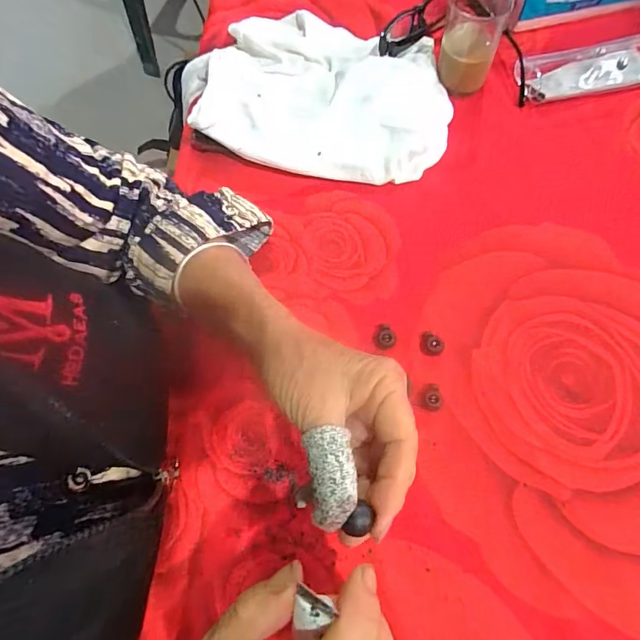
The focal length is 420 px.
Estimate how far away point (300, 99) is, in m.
0.370
